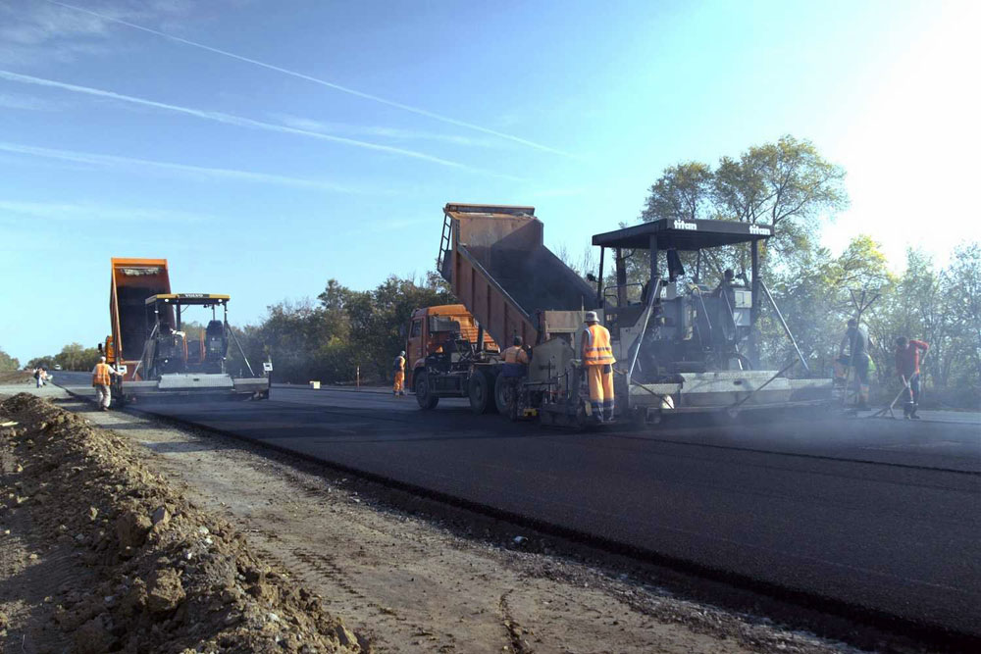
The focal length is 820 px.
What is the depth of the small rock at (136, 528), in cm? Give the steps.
Endpoints: (134, 510), (134, 548)
Real span ~ 20.9 cm
Span in pixels = 548 - 510 = 38 px
Distance = focal length * real span / span in pixels = 820 * 20.9 / 38 = 451.0 cm
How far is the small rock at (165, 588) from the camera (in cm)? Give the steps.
Endpoints: (165, 568), (165, 612)
Real span ~ 18.6 cm
Span in pixels = 612 - 568 = 44 px
Distance = focal length * real span / span in pixels = 820 * 18.6 / 44 = 346.6 cm
